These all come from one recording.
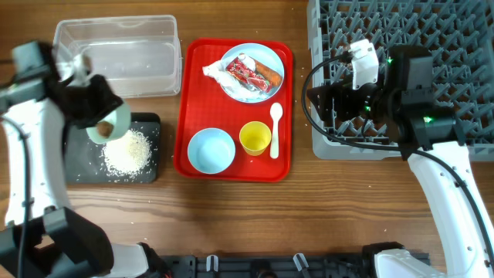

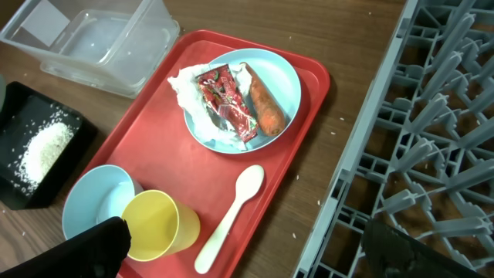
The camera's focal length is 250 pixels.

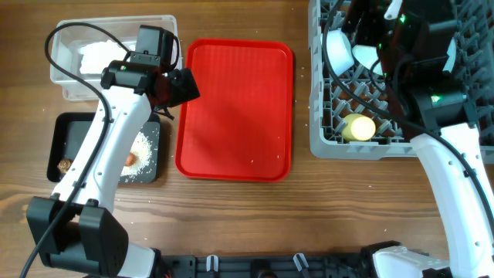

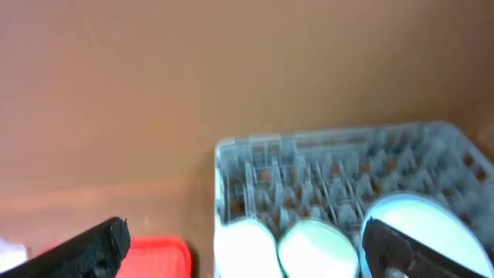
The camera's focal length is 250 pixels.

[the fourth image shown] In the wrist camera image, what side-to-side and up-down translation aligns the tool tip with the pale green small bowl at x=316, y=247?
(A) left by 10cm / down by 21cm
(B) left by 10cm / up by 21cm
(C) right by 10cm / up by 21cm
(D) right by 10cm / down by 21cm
(D)
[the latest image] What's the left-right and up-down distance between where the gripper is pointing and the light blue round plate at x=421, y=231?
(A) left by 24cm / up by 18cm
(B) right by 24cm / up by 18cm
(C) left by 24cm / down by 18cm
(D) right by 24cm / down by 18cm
(D)
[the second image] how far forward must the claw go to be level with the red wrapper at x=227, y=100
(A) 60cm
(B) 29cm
(B)
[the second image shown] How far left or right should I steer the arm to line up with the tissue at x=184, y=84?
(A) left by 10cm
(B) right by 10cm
(A)
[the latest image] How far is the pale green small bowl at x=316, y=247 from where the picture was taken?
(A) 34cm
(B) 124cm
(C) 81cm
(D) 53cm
(A)
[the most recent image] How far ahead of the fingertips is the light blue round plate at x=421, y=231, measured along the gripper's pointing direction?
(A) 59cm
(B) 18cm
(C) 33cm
(B)
